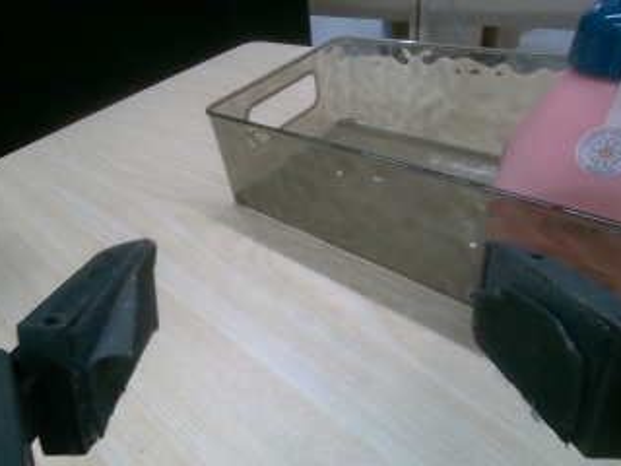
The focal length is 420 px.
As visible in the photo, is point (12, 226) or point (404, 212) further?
point (12, 226)

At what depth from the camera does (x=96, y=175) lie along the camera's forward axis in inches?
15.28

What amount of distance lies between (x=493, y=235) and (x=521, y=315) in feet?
0.370

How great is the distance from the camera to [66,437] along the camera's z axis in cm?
6.5

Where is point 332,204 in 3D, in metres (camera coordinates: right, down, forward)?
(0.012, -0.016, 0.248)

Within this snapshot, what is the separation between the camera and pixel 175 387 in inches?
8.26

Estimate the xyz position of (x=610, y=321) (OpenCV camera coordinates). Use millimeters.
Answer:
(45, 13, 68)

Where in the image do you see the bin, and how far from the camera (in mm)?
(350, 199), 235 mm

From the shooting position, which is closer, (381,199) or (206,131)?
(381,199)

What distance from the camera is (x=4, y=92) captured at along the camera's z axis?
0.702 metres

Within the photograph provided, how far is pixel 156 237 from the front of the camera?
305mm

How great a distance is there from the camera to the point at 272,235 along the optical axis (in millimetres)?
290

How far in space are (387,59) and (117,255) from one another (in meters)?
0.311

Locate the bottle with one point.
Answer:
[602, 162]

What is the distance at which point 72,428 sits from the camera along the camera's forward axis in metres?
0.064

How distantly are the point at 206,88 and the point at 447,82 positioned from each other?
314 millimetres

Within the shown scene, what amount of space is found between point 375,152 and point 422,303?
0.529 ft

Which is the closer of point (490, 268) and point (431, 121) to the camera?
point (490, 268)

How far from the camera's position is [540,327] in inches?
3.11
